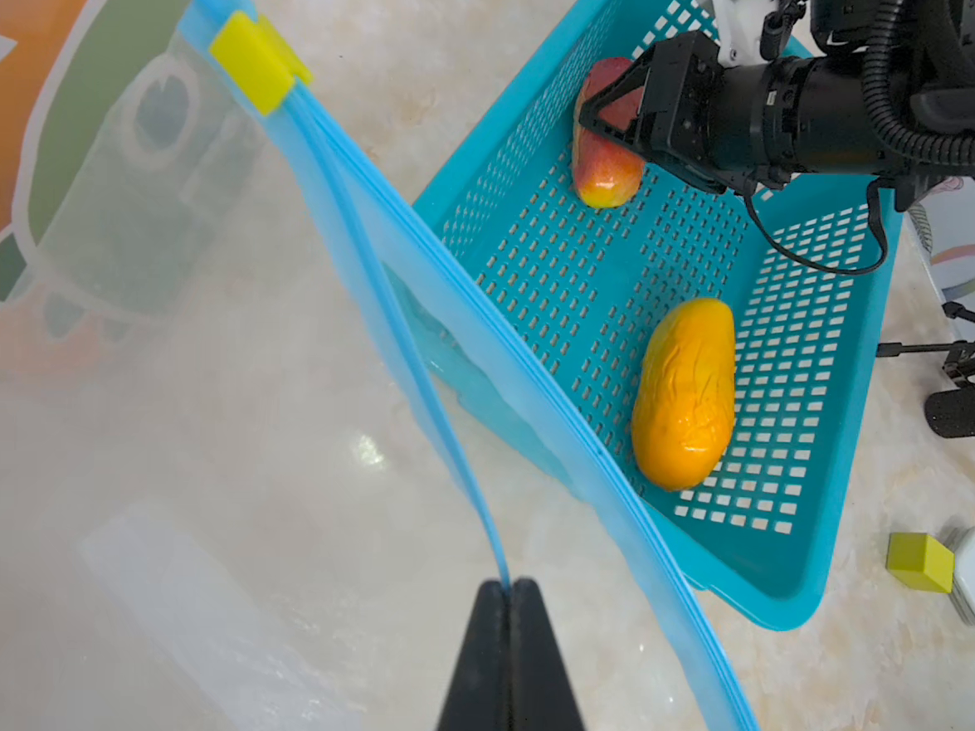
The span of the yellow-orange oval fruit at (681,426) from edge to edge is 5.8 cm.
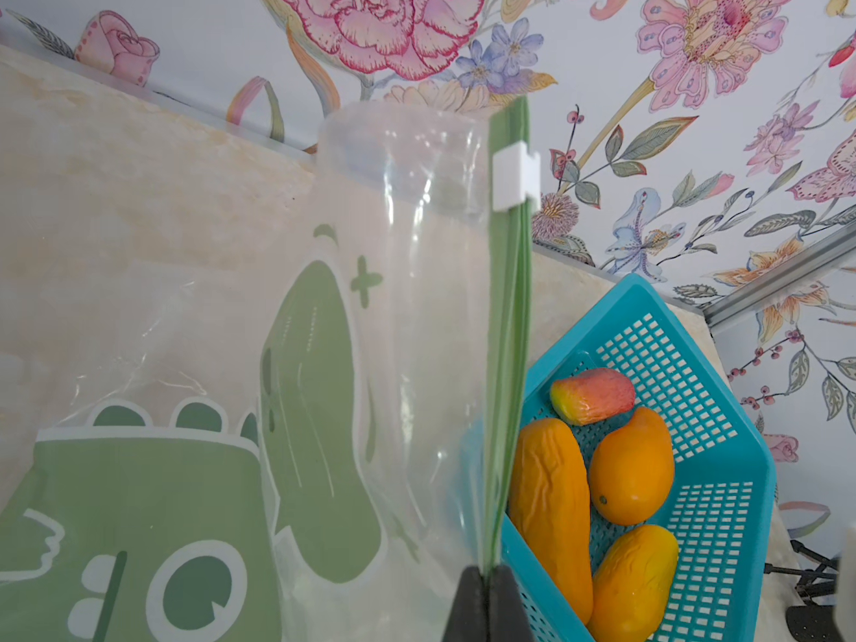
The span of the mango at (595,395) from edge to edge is 5.0 cm.
